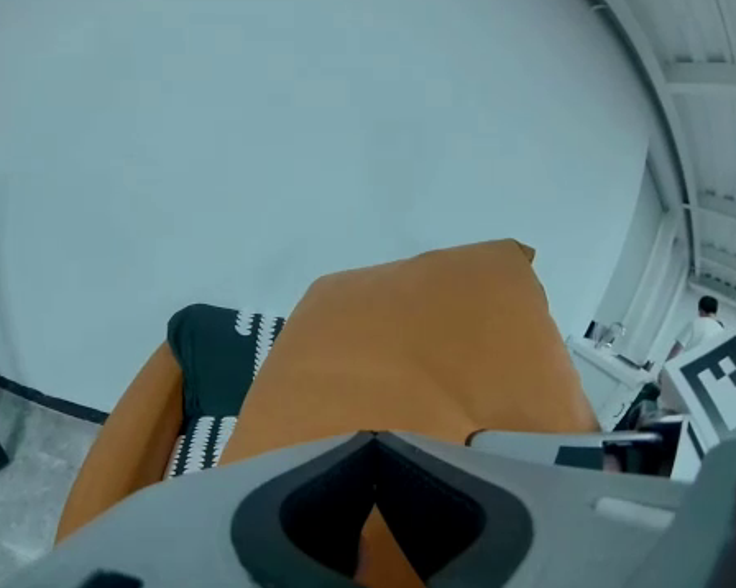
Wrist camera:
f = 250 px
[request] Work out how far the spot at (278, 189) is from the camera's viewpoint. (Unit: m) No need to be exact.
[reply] Roughly 0.63 m.
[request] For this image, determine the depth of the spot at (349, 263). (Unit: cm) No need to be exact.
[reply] 76 cm or so.
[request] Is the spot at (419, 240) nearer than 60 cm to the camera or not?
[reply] Nope
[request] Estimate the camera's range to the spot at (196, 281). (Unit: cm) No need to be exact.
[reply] Estimated at 63 cm.
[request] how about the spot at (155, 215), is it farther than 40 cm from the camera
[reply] Yep
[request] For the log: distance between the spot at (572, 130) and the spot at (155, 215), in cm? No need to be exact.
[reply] I get 163 cm.
